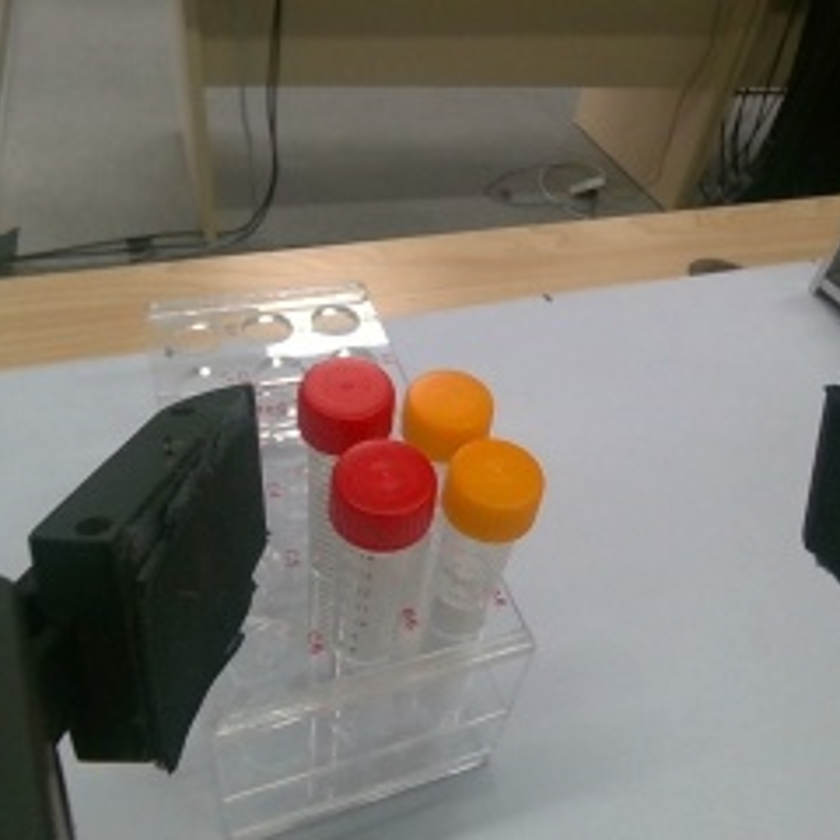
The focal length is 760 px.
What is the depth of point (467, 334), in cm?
38.8
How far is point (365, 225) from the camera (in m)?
1.72
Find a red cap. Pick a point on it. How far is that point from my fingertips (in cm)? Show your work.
Where the fingertips would meet: pixel (525, 433), depth ≈ 11.2 cm
Red cap: pixel (383, 481), depth ≈ 14.8 cm
Ahead = object depth − fingertip depth = 14.8 − 11.2 = 3.6 cm
Right of the fingertips ≈ -2.4 cm
Down from the fingertips ≈ 1.0 cm
Straight-line distance = √(ahead² + right² + down²) = √(3.6² + (-2.4)² + 1.0²) = 4.4 cm
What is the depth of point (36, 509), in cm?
28.1
